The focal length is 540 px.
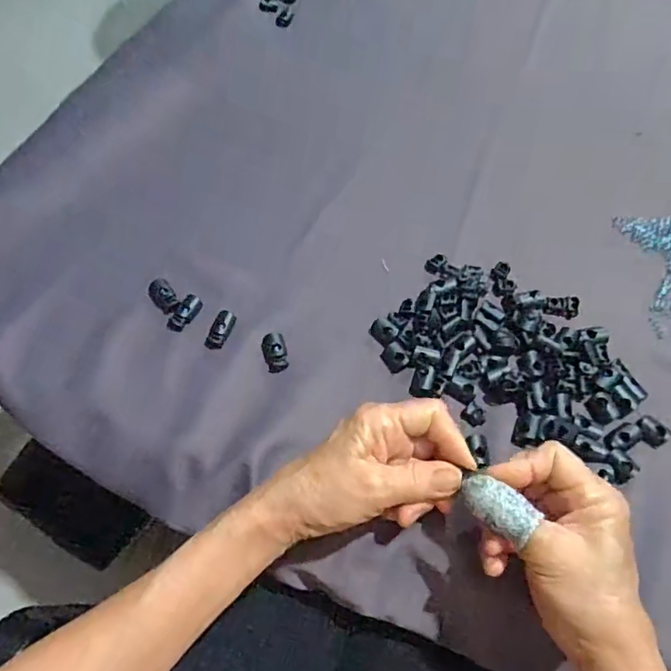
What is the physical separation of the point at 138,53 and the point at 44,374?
1.131ft

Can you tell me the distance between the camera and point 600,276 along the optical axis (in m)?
0.425

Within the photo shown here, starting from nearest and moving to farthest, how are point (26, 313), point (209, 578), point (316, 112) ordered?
point (209, 578) → point (26, 313) → point (316, 112)

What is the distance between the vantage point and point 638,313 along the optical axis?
41.3 cm

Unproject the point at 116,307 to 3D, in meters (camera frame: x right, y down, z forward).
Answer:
(-0.170, -0.021, 0.417)

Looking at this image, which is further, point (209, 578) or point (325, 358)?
point (325, 358)

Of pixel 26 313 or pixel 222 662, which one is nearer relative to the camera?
pixel 222 662

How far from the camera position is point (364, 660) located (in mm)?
389

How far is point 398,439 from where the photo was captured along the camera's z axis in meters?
0.309

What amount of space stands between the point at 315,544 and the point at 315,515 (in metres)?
0.064

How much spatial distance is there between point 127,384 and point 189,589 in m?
0.168

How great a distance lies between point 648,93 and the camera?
548 millimetres

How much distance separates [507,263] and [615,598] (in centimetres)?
25.0

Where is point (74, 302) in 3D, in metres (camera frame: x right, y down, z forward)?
(-0.203, -0.026, 0.419)

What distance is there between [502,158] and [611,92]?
0.524 feet

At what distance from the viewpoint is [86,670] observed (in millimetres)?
255

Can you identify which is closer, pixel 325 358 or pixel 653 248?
pixel 325 358

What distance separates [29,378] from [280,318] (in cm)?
19.3

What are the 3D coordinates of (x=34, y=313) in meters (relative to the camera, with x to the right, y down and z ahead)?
(-0.233, -0.017, 0.417)

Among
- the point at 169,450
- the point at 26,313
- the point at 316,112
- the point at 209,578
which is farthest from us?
the point at 316,112

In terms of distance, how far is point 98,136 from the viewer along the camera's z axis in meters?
0.492

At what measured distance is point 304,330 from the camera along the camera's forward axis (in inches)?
16.04

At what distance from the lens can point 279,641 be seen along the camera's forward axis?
38.8 cm
